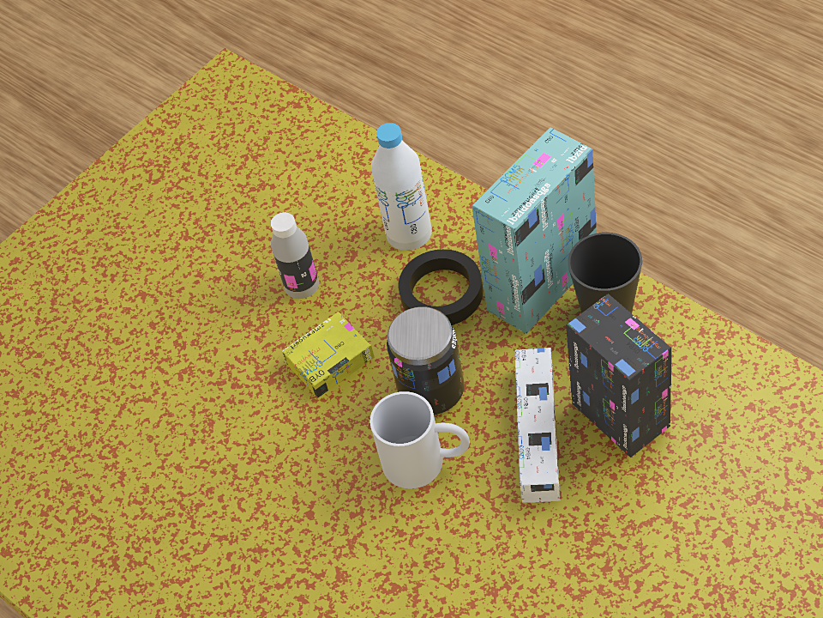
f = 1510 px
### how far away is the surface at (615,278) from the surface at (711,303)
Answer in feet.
3.0 feet

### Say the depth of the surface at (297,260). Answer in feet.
6.2 feet

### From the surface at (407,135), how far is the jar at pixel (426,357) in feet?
4.6 feet

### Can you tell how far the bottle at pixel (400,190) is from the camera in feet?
6.2 feet

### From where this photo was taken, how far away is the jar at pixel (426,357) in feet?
5.7 feet

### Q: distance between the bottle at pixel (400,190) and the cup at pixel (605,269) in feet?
0.9 feet

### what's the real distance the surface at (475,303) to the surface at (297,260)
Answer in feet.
0.7 feet

